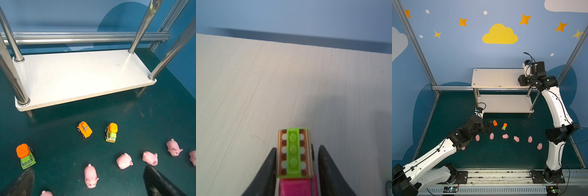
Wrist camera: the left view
- What is the forward (approach-axis) distance from the jaw tips to the orange vehicle @ 84,130? Roughly is fine.
- 20 cm
- Does the direction the gripper faces take it within 5 cm of the orange vehicle @ 84,130?
- No
